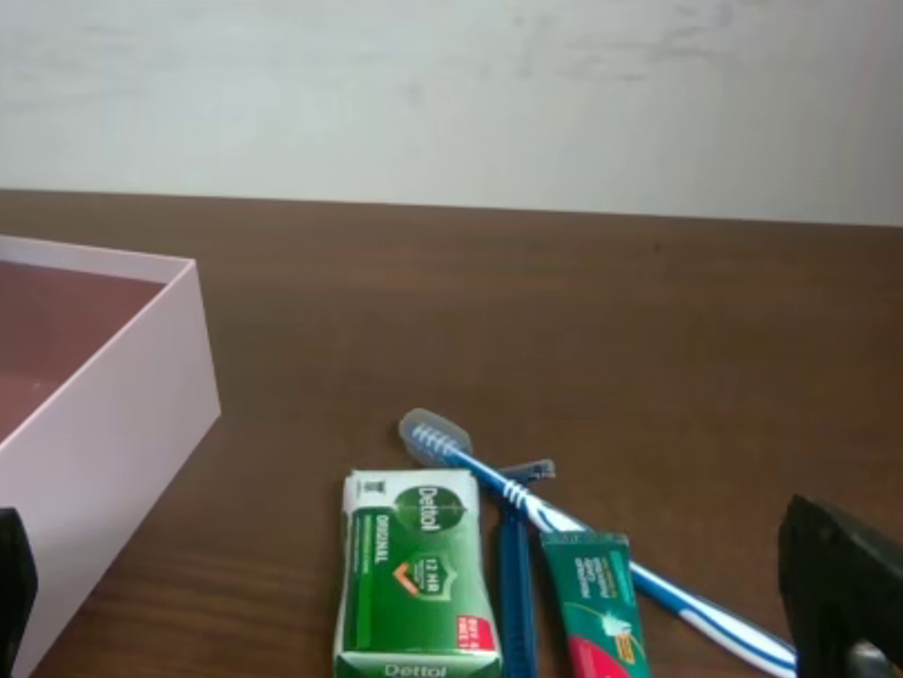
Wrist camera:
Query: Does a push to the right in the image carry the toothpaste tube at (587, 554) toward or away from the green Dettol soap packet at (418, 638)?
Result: away from
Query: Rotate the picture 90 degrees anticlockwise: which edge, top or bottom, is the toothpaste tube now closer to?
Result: top
